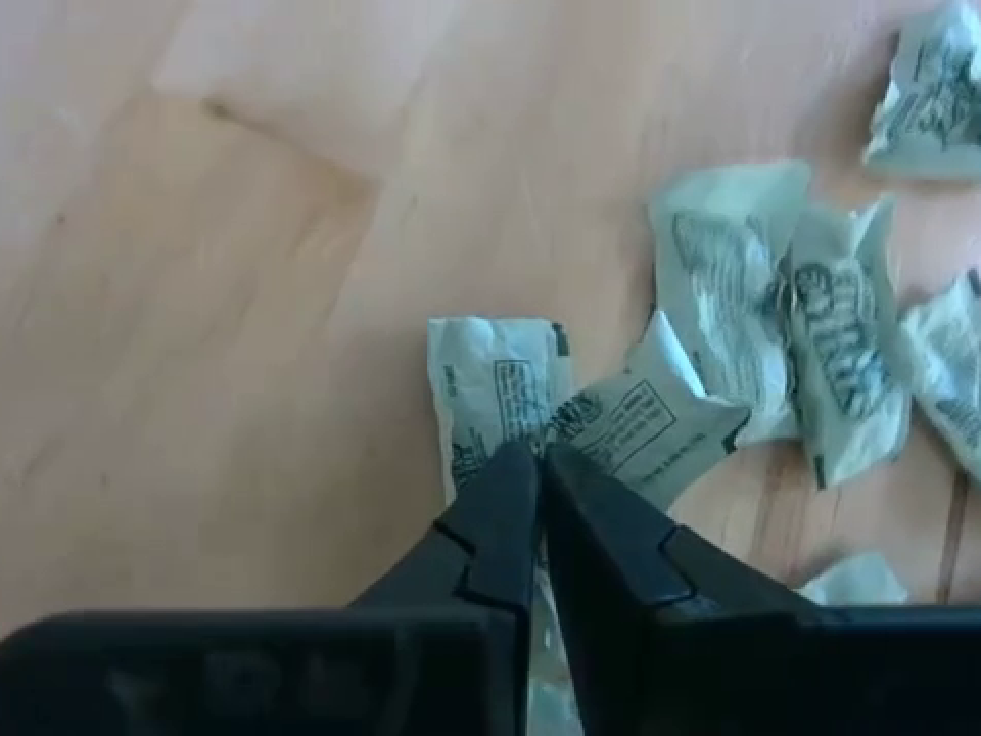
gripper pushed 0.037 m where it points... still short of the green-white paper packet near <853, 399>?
No.

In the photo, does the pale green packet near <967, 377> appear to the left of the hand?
No.

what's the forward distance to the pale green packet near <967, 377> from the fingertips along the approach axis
Close to 32 mm.

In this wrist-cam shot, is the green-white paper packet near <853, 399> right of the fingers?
Yes.

